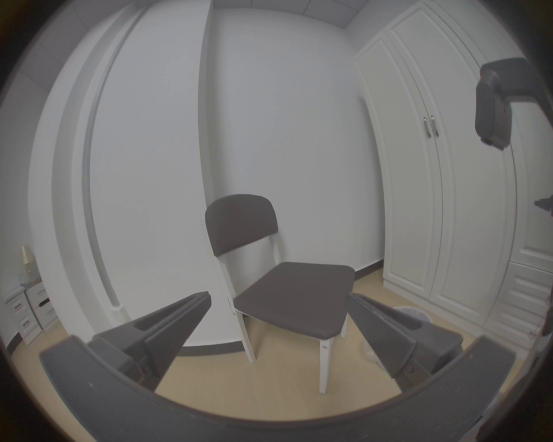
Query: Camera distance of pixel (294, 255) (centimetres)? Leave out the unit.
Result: 96.9
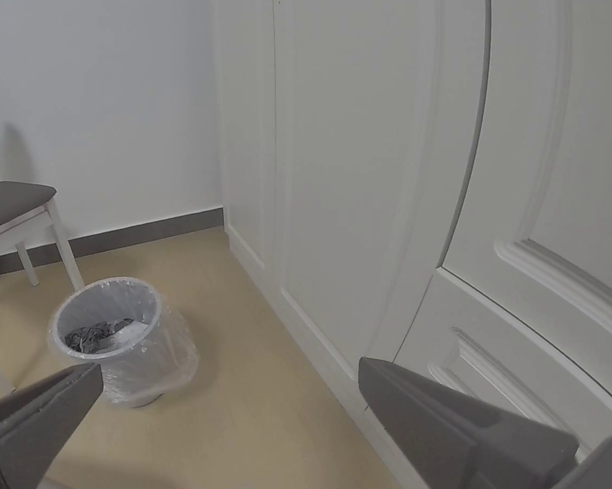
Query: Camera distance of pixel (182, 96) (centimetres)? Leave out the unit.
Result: 89.2
